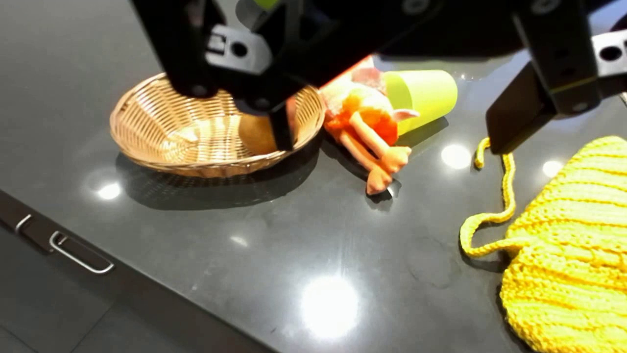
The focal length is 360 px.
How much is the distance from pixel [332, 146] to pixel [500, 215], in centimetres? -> roughly 18 cm
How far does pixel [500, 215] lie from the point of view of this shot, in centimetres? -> roughly 35 cm
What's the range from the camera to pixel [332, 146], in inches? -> roughly 16 in
